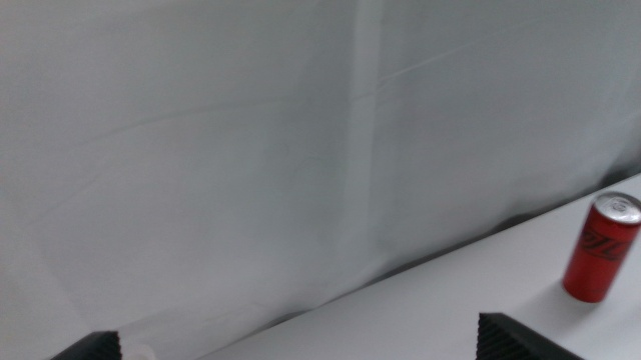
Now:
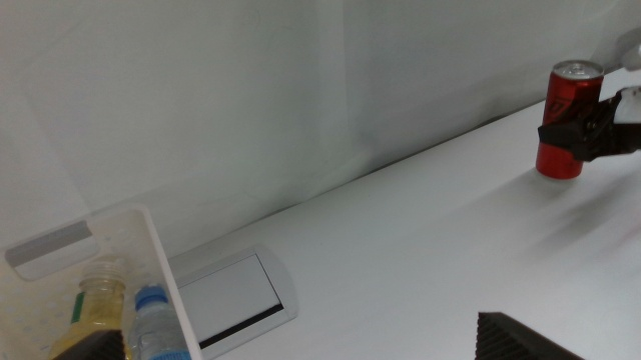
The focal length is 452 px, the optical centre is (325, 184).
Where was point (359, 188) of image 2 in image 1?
[373, 302]
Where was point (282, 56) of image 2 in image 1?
[306, 183]
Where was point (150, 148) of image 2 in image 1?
[161, 274]
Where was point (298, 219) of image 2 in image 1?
[309, 334]
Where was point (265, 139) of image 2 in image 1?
[281, 255]
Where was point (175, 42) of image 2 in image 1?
[196, 180]
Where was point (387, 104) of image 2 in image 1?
[407, 214]
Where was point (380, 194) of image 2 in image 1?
[396, 313]
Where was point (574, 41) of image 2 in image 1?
[601, 145]
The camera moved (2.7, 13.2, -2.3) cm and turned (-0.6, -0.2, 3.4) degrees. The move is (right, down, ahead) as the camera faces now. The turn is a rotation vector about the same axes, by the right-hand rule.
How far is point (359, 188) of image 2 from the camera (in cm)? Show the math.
Same point in image 1: (373, 302)
Lens distortion: small
Corrected for the turn = (373, 302) rotated by (0.6, 0.2, -3.4) degrees = (381, 294)
Parallax in y = 294 − 188 = 106 px
Pixels from centre = 294 − 184 = 110 px
Depth = (focal length × move down − pixels from centre × move ahead) / parallax = (452 × 13.2 − 110 × (-2.3)) / 106 = (5966.4 − (-253)) / 106 = 6219.4 / 106 = 58.7 cm
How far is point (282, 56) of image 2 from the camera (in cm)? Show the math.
Same point in image 1: (306, 183)
Lens distortion: small
Corrected for the turn = (306, 183) rotated by (0.6, 0.2, -3.4) degrees = (307, 179)
Parallax in y = 179 − 56 = 123 px
Pixels from centre = 179 − 184 = -5 px
Depth = (focal length × move down − pixels from centre × move ahead) / parallax = (452 × 13.2 − (-5) × (-2.3)) / 123 = (5966.4 − 11.5) / 123 = 5954.9 / 123 = 48.4 cm
